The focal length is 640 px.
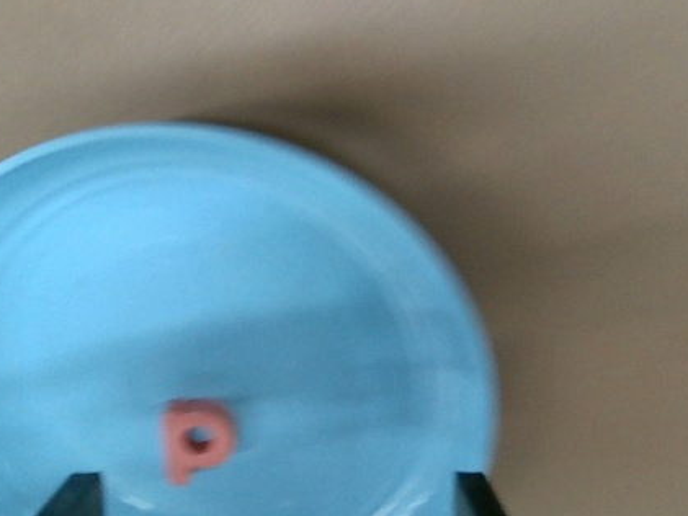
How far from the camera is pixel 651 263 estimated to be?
0.212 m

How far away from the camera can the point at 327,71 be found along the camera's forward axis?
7.38 inches

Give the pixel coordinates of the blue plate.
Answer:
(7, 293)

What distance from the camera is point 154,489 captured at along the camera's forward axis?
231 millimetres

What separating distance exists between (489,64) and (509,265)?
6.5cm

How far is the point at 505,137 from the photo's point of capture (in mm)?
196

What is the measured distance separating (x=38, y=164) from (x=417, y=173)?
0.111 m

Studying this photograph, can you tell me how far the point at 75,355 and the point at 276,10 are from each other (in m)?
0.131

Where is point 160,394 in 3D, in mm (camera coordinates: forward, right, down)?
(219, -64, 47)

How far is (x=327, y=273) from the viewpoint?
203mm

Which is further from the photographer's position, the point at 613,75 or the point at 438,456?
the point at 438,456

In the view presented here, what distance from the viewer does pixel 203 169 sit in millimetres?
186

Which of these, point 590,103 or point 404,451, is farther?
point 404,451

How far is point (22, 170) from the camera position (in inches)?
6.82

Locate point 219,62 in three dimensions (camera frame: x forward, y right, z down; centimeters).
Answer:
(18.6, -3.7, -5.8)

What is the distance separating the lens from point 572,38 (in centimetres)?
18.6

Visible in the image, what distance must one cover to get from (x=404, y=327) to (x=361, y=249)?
0.100 ft
